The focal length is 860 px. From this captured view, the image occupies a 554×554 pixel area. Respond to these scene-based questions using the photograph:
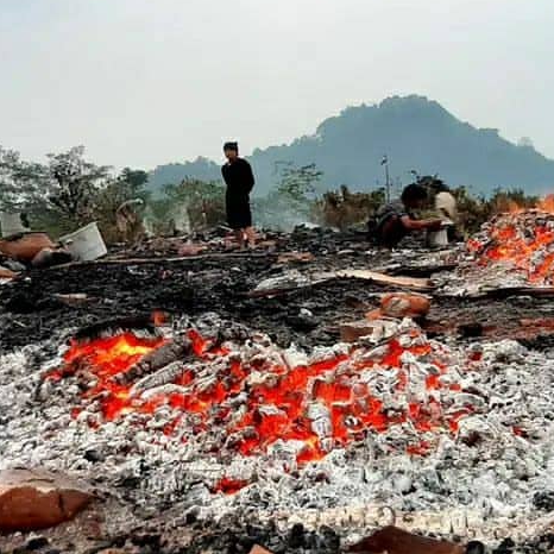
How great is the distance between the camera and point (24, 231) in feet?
43.3

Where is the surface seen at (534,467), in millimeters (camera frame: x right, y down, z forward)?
(1199, 897, 4198)

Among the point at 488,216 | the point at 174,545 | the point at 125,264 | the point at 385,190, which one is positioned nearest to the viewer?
the point at 174,545

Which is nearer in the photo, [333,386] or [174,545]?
[174,545]

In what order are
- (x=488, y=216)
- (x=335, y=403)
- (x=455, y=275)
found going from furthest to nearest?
1. (x=488, y=216)
2. (x=455, y=275)
3. (x=335, y=403)

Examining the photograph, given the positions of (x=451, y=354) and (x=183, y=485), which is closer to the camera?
(x=183, y=485)

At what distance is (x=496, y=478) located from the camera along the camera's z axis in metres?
4.11

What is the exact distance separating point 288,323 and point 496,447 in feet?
8.37

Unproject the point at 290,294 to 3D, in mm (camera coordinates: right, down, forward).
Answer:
(113, 159, 7974)

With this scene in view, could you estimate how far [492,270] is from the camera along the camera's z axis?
877 centimetres

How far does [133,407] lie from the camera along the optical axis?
4908 mm

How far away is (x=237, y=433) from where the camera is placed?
4.49 meters

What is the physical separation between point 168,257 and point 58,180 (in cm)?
905

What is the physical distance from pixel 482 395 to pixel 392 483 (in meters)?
0.94

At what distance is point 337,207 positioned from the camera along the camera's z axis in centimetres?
1843

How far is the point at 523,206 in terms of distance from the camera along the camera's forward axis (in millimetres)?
13302

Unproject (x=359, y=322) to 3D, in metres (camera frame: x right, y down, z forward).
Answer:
(0.58, 0.33, 6.28)

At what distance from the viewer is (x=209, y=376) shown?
194 inches

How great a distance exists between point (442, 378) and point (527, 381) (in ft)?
1.89

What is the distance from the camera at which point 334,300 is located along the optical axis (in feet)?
24.8

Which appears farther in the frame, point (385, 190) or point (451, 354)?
point (385, 190)

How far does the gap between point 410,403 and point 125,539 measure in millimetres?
1643

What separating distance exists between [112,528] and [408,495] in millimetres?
1350
